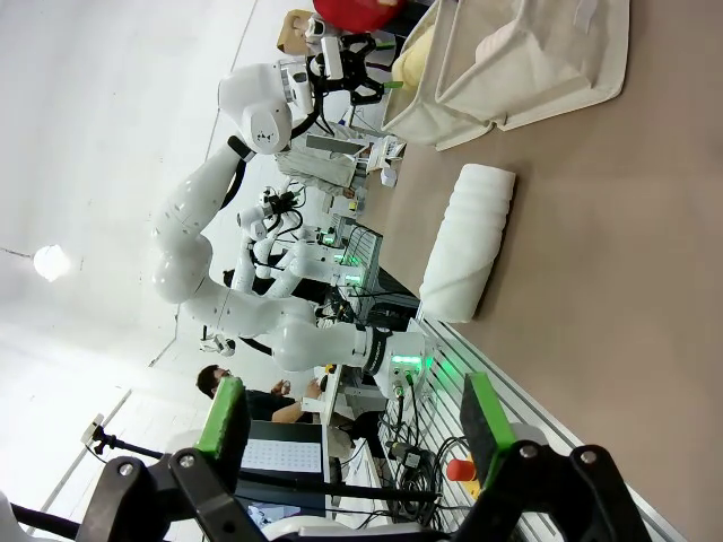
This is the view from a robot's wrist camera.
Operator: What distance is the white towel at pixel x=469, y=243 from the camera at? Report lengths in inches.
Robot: 20.0 in.
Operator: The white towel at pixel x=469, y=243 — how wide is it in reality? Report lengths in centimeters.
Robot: roughly 8.5 cm
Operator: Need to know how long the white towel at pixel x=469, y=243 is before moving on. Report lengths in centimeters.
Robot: 21.3 cm end to end.
